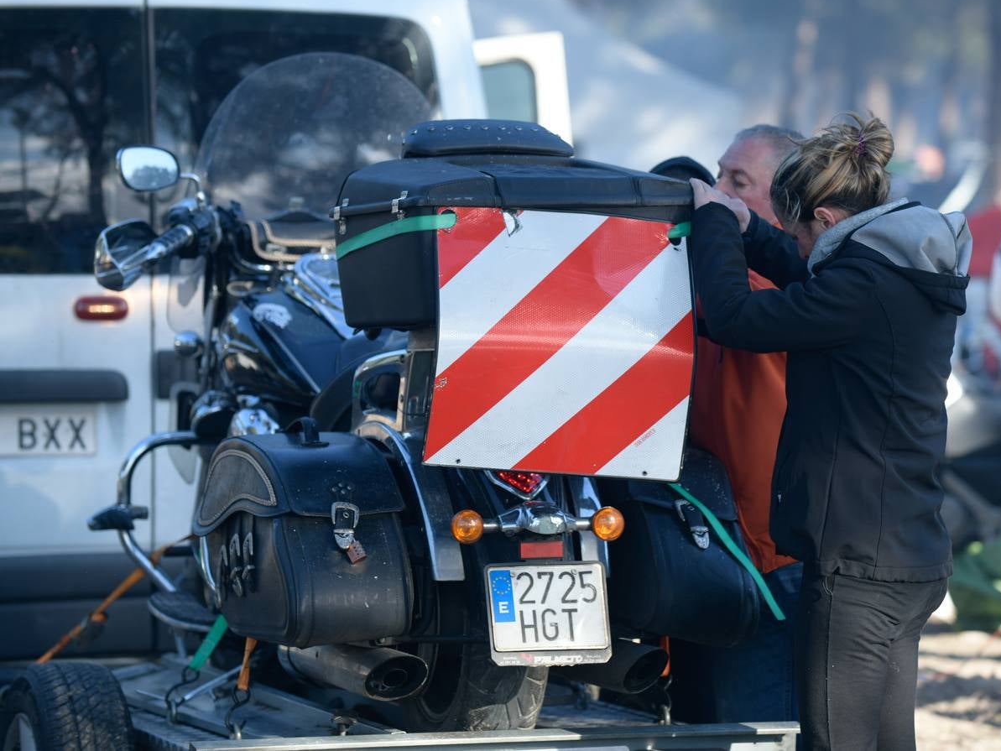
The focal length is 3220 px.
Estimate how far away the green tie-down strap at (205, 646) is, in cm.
739.1
